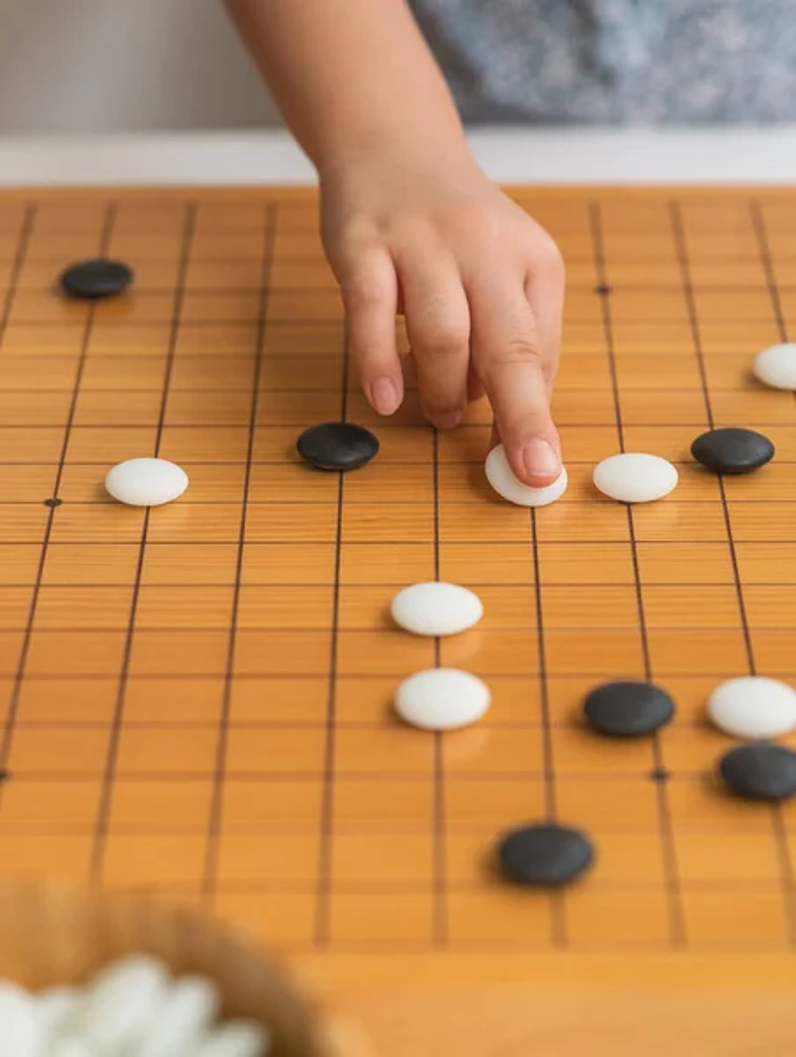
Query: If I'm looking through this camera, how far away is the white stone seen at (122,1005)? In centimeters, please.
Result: 47.6 cm or so.
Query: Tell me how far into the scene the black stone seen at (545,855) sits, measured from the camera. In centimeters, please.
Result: Around 52.6 cm.
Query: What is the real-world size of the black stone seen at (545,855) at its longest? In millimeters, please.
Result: Around 20 mm, longest side.
